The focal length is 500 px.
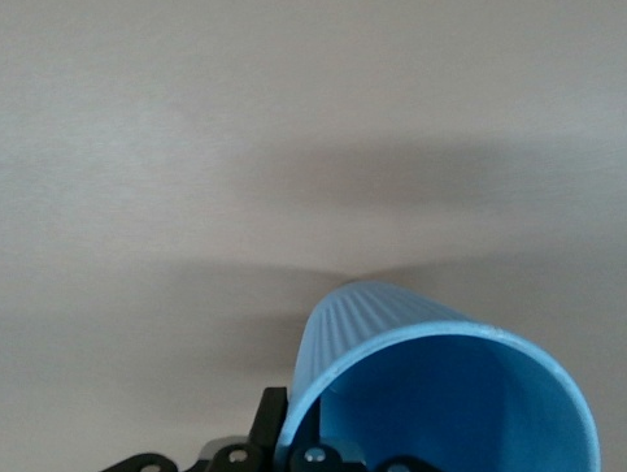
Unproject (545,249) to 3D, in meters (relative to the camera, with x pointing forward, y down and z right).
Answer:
(0.239, 0.006, 0.112)

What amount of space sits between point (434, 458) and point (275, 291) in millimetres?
101

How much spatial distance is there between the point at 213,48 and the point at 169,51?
1.9cm

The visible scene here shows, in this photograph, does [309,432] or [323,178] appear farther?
[323,178]

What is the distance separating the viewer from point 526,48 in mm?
226

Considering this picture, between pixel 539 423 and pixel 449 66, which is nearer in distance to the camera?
pixel 539 423

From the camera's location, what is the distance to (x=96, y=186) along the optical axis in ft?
0.746

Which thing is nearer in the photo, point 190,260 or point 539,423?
point 539,423

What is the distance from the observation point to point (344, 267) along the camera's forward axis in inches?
9.32

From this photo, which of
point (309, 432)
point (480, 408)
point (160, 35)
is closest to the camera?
point (309, 432)

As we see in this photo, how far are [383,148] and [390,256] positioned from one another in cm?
5.0

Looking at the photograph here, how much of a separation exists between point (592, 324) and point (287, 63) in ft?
0.634

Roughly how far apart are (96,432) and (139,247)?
9.5 cm

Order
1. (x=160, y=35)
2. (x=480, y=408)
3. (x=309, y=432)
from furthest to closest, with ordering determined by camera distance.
1. (x=160, y=35)
2. (x=480, y=408)
3. (x=309, y=432)

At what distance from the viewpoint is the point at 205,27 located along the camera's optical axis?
0.721 ft

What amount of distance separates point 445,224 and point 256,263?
0.297ft

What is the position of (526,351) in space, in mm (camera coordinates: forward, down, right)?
(122, 28, 52)

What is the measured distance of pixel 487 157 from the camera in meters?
0.232

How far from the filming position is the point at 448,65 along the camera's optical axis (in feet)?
0.740

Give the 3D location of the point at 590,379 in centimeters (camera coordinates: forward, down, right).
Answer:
(24.9, 7.2, 14.0)

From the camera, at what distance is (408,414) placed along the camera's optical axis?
20.7 centimetres

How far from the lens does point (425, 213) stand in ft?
0.770

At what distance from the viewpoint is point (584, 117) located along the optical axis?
23.1 centimetres
